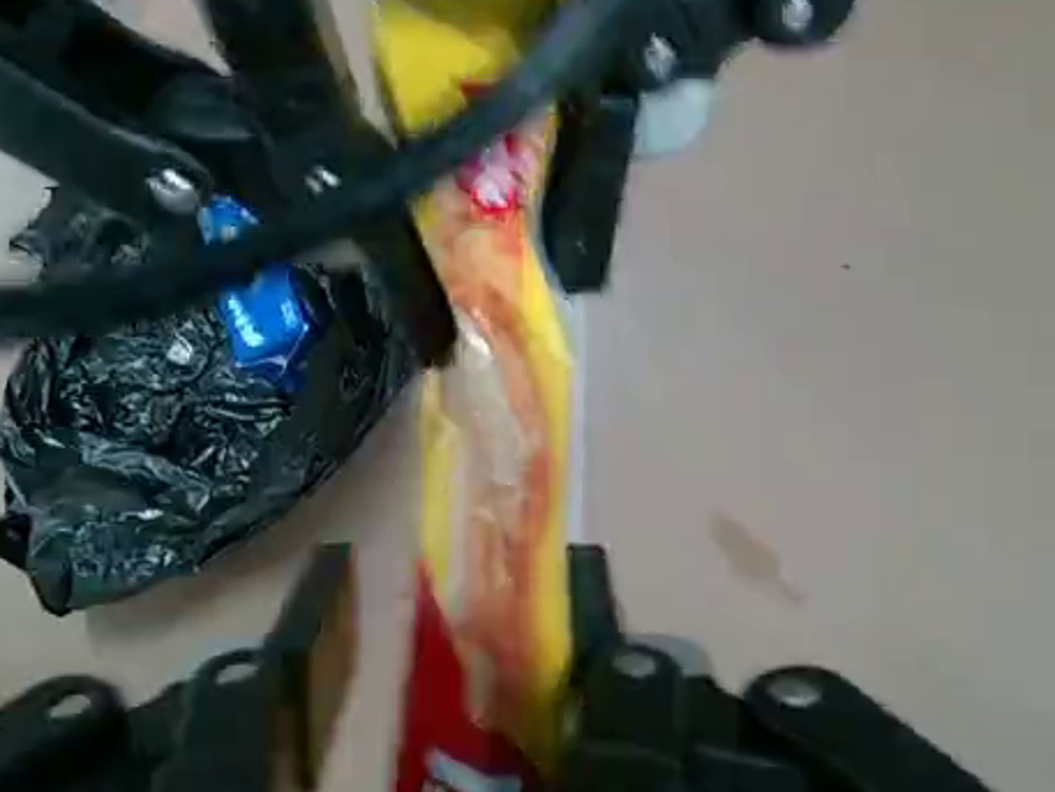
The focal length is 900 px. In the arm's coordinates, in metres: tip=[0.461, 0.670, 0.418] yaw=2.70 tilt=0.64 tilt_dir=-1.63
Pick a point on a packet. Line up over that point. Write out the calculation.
Packet: at (488, 405)
Going straight down, the gripper lands at: (695, 676)
Error right in the picture ≈ 0.020 m (measured in the arm's xy plane; from this camera angle, the point appears left of the landing spot)
Error up in the picture ≈ 0.013 m
Picture right, in the arm's axes = (cos(yaw), sin(yaw)) = (cos(2.70), sin(2.70)) = (-0.904, 0.427)
Picture up, in the arm's axes = (-sin(yaw), cos(yaw)) = (-0.427, -0.904)
Move = error right * picture right + error up * picture up = 0.020 * (-0.904, 0.427) + 0.013 * (-0.427, -0.904) = (-0.024, -0.003) m
Goal = tip + move = (0.461, 0.670) + (-0.024, -0.003) = (0.437, 0.667) m
Length of the move = sqrt((-0.024)^2 + (-0.003)^2) = 0.024 m
Lined up already (within 0.02 m)? 0.024 >= 0.02, so no
